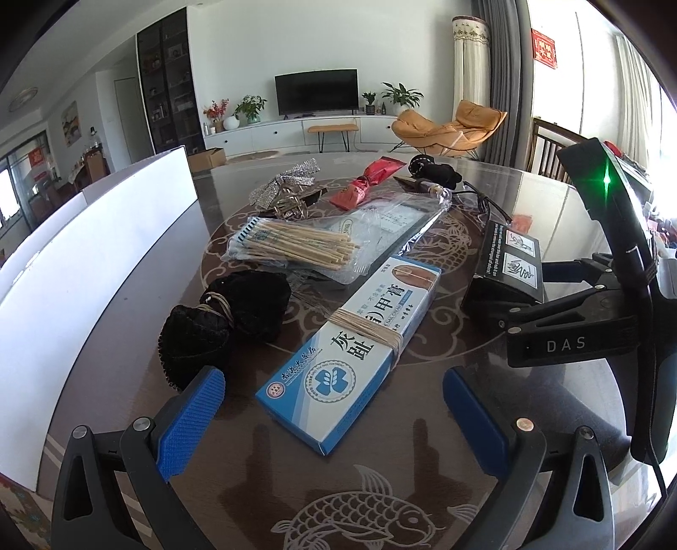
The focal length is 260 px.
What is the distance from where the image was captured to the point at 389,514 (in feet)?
0.296

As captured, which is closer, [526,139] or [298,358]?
[298,358]

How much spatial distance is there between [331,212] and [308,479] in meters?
0.278

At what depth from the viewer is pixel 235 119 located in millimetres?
2346

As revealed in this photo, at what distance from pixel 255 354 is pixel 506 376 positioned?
0.552 ft

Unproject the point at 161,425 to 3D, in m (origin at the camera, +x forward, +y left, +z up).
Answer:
(0.063, 0.055, -0.042)

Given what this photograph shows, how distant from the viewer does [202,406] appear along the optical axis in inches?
3.41

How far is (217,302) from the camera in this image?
0.146 m

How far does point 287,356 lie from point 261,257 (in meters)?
0.094

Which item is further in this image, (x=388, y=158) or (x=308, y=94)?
(x=308, y=94)

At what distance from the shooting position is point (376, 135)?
2.367 meters

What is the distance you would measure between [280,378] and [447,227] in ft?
0.814

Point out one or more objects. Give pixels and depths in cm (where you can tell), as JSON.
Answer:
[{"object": "clear plastic packet", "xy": [384, 223]}, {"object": "blue-and-white ointment box", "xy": [351, 343], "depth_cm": 13.7}]

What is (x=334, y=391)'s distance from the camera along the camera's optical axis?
0.377 feet

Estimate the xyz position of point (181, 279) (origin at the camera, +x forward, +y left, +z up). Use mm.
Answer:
(230, 150, 15)

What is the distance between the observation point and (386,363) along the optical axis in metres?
0.131

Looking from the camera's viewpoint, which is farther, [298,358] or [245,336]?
[245,336]

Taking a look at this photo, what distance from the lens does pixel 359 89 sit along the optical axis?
2.155m
